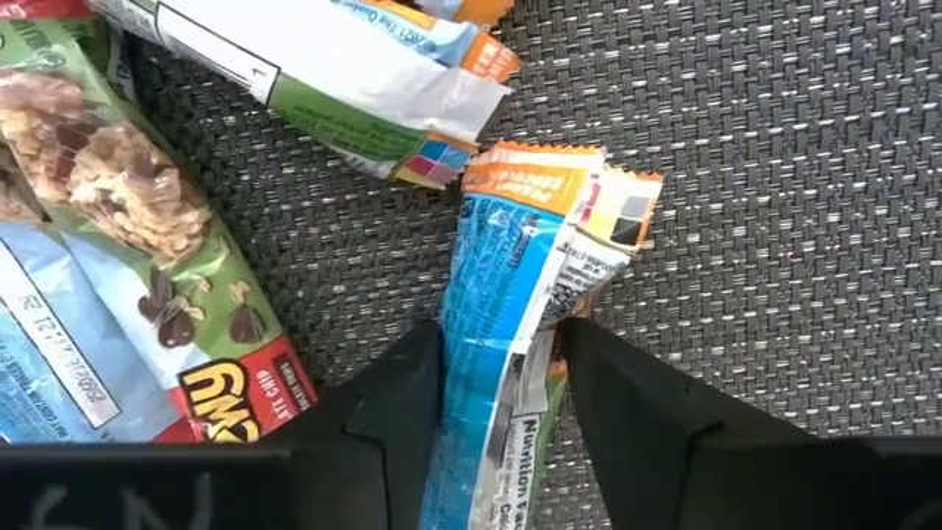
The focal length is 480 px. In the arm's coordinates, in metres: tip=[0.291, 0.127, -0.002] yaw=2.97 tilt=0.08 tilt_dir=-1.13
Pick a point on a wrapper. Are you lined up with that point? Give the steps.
Wrapper: pixel (152, 248)
Going straight down, the gripper lands at: (514, 342)
Gap right in the image ≈ -0.070 m
Gap up in the image ≈ 0.025 m
Image right, in the arm's axes = (cos(yaw), sin(yaw)) = (cos(2.97), sin(2.97)) = (-0.985, 0.171)
Image up, in the arm's axes = (-sin(yaw), cos(yaw)) = (-0.171, -0.985)
Move = gap right × image right + gap up × image up = -0.070 × (-0.985, 0.171) + 0.025 × (-0.171, -0.985) = (0.065, -0.037) m
New position = tip + move = (0.291, 0.127) + (0.065, -0.037) = (0.356, 0.090) m
Distance to move = √(0.065² + (-0.037)²) = 0.075 m
Lined up (within 0.02 m)? 0.075 ≥ 0.02, so no
